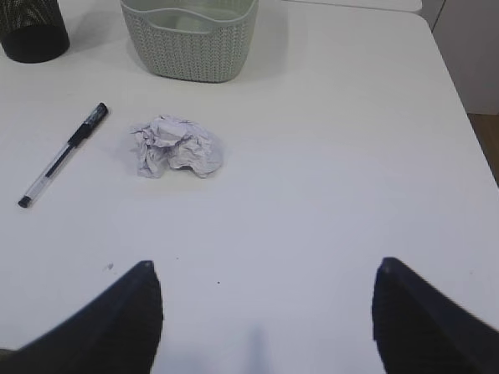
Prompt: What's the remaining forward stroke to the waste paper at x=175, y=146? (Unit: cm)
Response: 29.4 centimetres

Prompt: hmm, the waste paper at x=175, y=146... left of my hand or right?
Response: left

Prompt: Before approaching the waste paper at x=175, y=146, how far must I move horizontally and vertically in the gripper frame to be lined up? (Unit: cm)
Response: left by 8.5 centimetres / down by 6.3 centimetres

